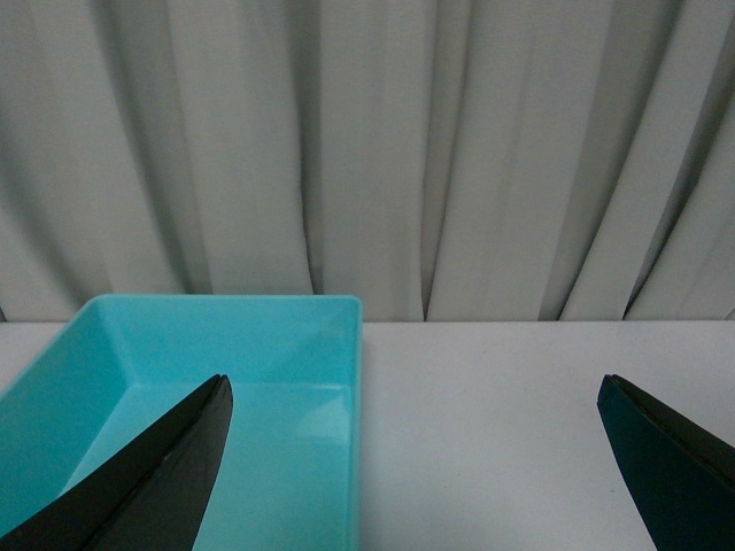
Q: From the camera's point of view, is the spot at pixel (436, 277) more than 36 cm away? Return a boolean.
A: True
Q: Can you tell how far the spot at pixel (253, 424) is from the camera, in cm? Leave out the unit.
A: 41.3
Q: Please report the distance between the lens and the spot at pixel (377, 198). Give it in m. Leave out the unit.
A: 0.454
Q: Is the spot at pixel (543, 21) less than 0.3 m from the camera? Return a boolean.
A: False
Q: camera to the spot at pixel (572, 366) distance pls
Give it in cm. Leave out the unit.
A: 48.7
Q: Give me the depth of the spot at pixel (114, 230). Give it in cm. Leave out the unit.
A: 45.9
